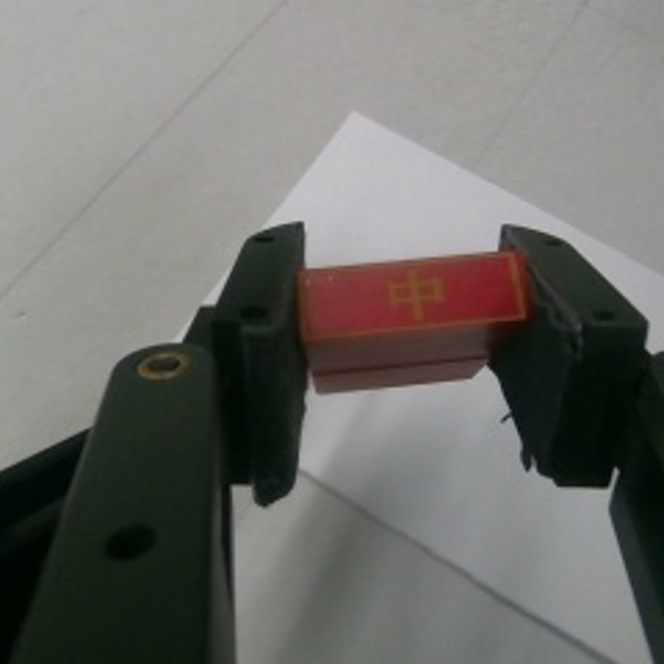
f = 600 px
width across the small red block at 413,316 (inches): 1.4
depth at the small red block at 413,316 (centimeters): 9.1
